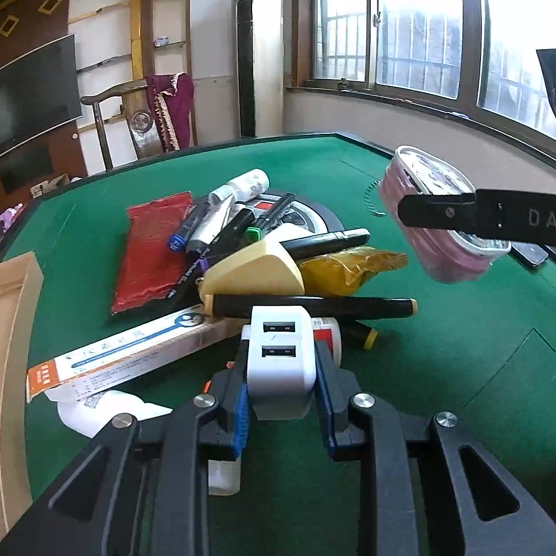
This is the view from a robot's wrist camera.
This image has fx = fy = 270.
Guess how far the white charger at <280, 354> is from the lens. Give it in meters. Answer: 0.098 m
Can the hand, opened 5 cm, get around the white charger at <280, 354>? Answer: yes
